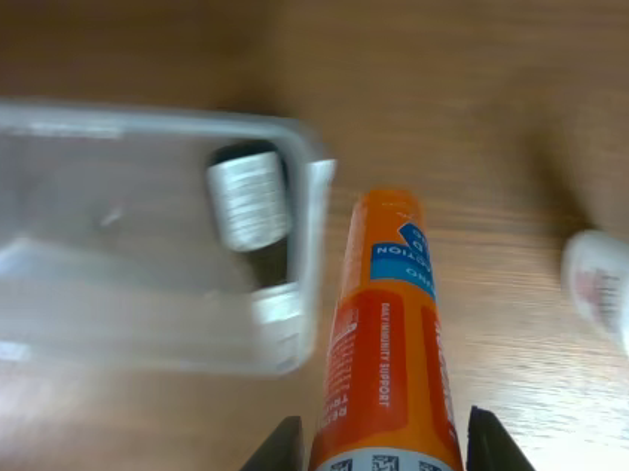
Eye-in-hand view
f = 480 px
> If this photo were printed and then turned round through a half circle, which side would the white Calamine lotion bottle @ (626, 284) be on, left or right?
Left
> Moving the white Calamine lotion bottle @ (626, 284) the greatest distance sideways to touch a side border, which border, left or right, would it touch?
Left
